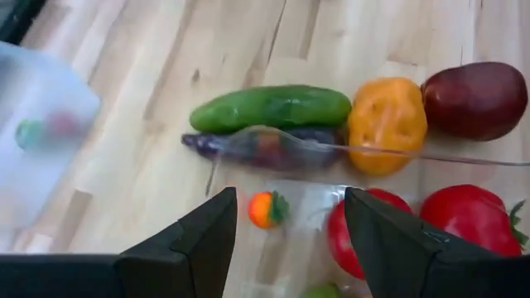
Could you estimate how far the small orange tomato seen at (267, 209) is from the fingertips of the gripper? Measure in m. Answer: 0.129 m
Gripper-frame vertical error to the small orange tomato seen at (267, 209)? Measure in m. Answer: down: 0.073 m
